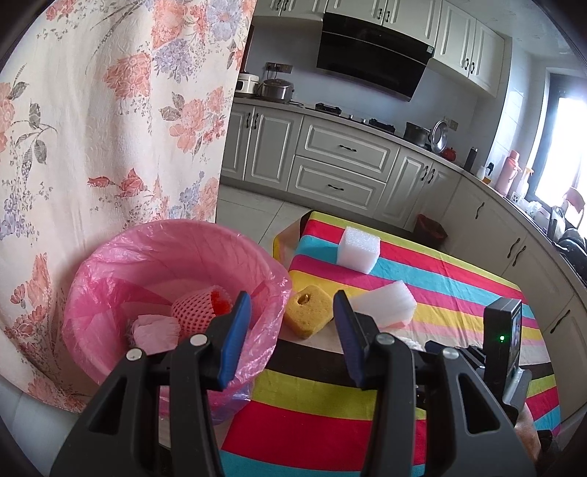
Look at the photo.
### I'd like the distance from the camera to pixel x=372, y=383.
6.3 centimetres

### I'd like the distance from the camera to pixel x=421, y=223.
153.3 centimetres

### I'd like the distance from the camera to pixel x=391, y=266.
43.2 centimetres

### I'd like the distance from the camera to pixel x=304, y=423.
18.2 centimetres

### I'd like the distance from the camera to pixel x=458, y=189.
141.9 centimetres

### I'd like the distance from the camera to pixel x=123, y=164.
23.2 centimetres

